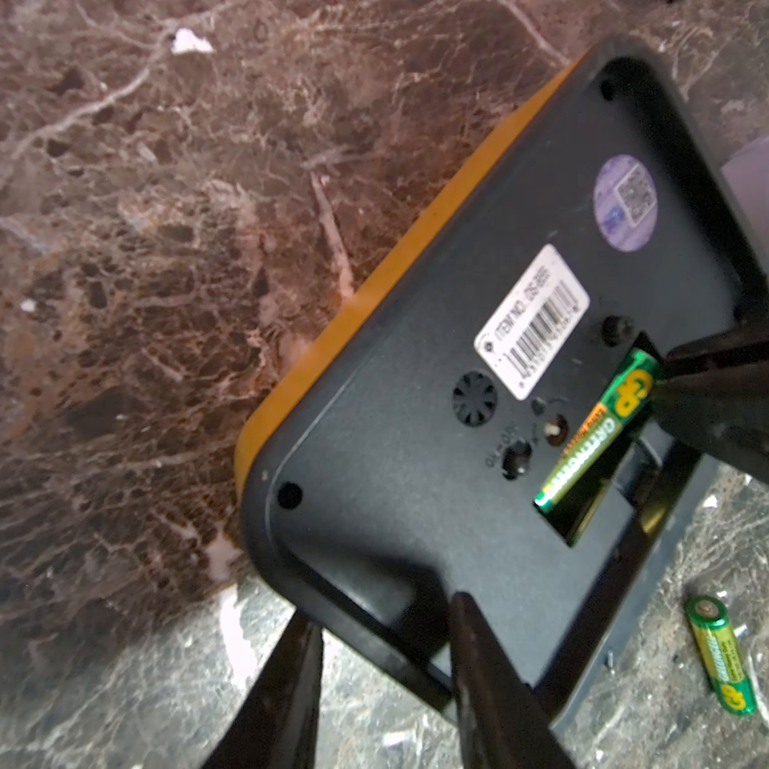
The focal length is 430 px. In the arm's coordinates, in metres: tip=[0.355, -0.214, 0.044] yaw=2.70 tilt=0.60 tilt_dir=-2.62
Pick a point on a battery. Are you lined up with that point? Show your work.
Battery: at (597, 431)
Spot straight below the gripper: (381, 617)
Offset right in the image ≈ 0.055 m
Offset up in the image ≈ 0.037 m
Image right, in the arm's axes = (cos(yaw), sin(yaw)) = (cos(2.70), sin(2.70)) = (-0.904, 0.427)
Image up, in the arm's axes = (-sin(yaw), cos(yaw)) = (-0.427, -0.904)
Move = offset right * image right + offset up * image up = 0.055 * (-0.904, 0.427) + 0.037 * (-0.427, -0.904) = (-0.066, -0.010) m
Goal = tip + move = (0.355, -0.214) + (-0.066, -0.010) = (0.289, -0.224) m
Distance to move = sqrt((-0.066)^2 + (-0.010)^2) = 0.067 m
Lined up (within 0.02 m)? 0.067 >= 0.02, so no
